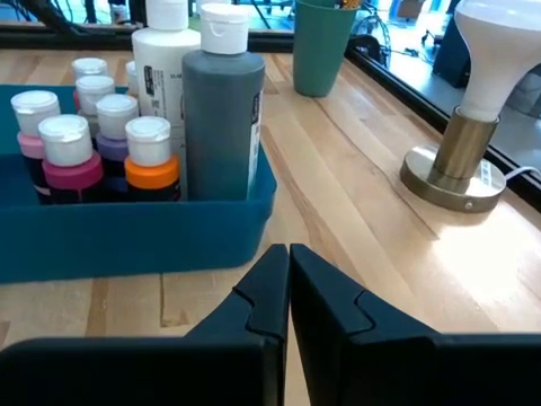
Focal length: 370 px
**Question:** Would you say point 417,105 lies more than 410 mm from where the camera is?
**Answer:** Yes

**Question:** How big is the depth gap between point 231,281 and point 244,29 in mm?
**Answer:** About 56 mm

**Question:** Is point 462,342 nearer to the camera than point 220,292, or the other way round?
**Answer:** Point 462,342

